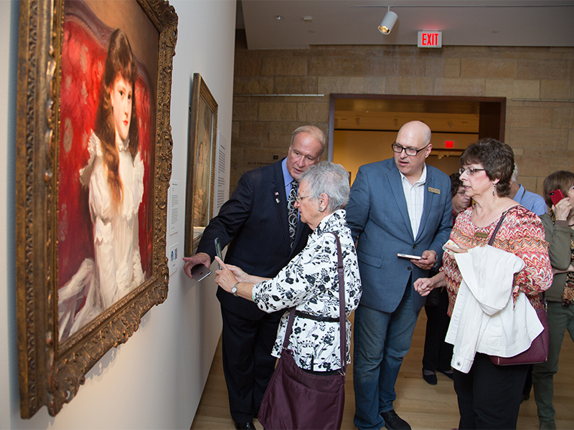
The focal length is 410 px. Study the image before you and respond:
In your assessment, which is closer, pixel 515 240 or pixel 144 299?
pixel 144 299

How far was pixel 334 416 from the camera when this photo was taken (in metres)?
1.93

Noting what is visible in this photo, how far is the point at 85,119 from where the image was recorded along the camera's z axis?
1.02m

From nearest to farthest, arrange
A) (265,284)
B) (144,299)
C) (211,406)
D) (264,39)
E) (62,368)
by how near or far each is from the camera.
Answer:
(62,368), (144,299), (265,284), (211,406), (264,39)

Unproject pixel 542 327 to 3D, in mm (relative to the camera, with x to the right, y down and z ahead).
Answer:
(1331, 585, 2163)

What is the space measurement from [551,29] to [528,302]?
628 centimetres

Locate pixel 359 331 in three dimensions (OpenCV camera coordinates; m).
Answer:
(0.54, 0.87, 3.05)

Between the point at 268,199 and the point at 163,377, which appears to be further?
the point at 268,199

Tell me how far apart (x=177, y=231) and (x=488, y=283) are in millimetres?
1691

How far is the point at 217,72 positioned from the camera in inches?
138

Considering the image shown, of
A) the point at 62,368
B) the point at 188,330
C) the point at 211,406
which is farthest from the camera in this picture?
the point at 211,406

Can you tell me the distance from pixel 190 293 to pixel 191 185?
792 millimetres

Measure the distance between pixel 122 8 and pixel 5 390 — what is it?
112cm

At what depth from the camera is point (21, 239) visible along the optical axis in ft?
2.61

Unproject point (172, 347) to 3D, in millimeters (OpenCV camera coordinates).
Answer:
(-654, 760, 2297)

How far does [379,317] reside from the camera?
9.66ft

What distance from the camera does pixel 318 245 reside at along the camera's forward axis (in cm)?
191

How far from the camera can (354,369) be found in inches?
121

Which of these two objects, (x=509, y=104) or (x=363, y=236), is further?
(x=509, y=104)

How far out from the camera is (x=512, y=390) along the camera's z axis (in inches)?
87.8

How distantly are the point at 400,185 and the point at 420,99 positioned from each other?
511 centimetres

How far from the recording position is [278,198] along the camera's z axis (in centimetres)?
282

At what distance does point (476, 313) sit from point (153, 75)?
6.43 feet
